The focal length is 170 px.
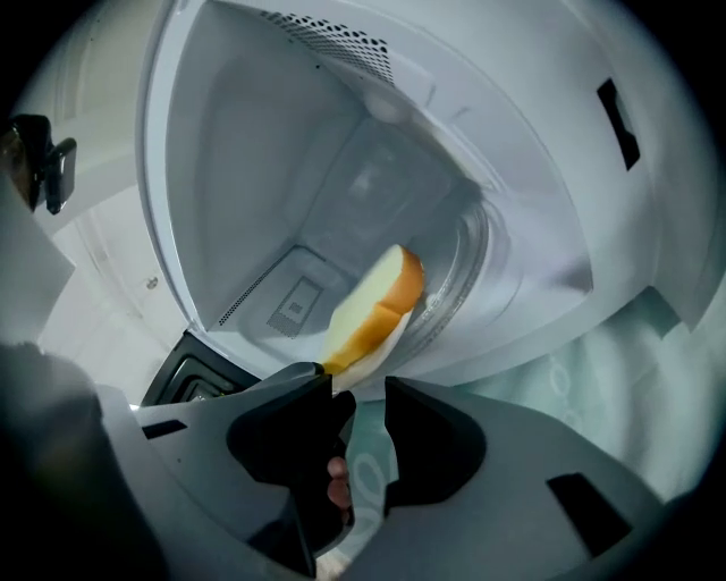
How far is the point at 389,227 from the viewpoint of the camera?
12.11 inches

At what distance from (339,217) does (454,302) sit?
0.28 metres

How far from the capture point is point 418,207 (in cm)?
26.9

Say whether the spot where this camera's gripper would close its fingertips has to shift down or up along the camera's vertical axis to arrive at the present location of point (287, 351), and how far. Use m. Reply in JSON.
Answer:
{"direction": "down", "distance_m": 0.036}

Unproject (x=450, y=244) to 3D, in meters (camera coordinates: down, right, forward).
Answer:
(-0.042, 0.079, 0.139)

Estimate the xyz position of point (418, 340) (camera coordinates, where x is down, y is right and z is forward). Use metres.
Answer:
(0.035, 0.040, 0.118)

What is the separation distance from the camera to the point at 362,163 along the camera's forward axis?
0.792 ft

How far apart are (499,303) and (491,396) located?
6.3cm

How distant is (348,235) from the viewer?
336 mm

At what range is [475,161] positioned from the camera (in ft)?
0.23

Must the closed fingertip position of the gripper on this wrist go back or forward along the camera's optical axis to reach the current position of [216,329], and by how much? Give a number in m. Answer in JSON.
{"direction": "forward", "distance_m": 0.074}

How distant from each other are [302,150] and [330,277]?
245mm

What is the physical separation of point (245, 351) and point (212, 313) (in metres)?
0.06

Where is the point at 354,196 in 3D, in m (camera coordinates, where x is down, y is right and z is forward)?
(-0.171, -0.013, 0.283)

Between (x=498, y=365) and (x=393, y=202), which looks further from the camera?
(x=393, y=202)

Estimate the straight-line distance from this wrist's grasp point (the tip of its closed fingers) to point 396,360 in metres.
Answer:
0.04

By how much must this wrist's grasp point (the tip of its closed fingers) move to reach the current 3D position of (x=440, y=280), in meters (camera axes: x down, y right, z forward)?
(-0.062, 0.068, 0.020)

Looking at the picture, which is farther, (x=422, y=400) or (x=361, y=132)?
(x=361, y=132)

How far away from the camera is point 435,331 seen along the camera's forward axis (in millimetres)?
109

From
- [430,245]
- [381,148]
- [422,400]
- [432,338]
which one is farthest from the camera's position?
[381,148]

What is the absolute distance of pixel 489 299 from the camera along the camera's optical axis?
3.36 inches

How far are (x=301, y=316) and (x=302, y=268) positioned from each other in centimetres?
10.7

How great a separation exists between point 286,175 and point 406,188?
0.613ft

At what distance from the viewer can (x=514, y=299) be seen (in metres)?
0.07

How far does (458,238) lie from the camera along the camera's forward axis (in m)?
0.13

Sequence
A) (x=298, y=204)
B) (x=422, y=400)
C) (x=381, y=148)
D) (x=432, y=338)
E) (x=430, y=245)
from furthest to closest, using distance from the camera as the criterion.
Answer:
(x=298, y=204) → (x=381, y=148) → (x=430, y=245) → (x=432, y=338) → (x=422, y=400)
